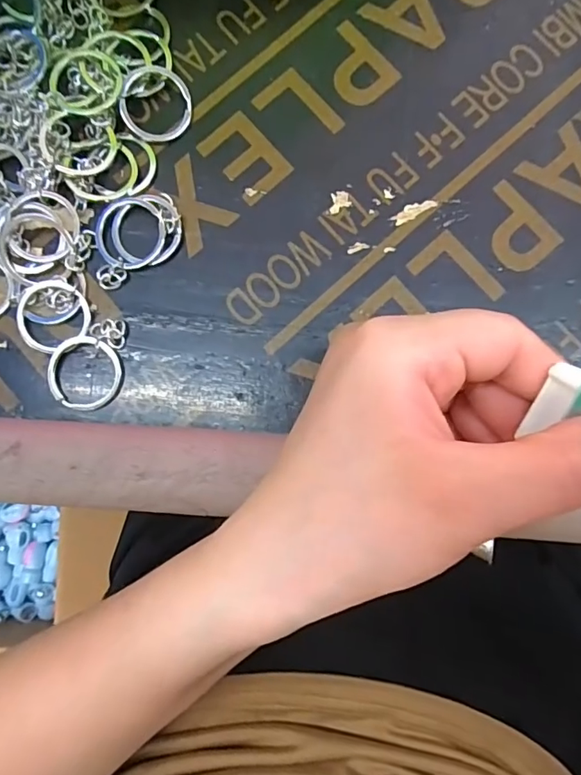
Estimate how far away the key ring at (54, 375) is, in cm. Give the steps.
Opposite edges: (46, 373), (123, 373)
True size ≈ 3.1 cm
Size in pixels = 123 - 46 = 77 px
Focal length ≈ 490 px
Distance = focal length × true size / size in pixels = 490 × 3.1 / 77 = 19.7 cm
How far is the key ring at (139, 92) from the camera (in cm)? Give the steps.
Opposite edges: (155, 65), (155, 143)
True size ≈ 3.3 cm
Size in pixels = 143 - 65 = 78 px
Distance = focal length × true size / size in pixels = 490 × 3.3 / 78 = 20.7 cm
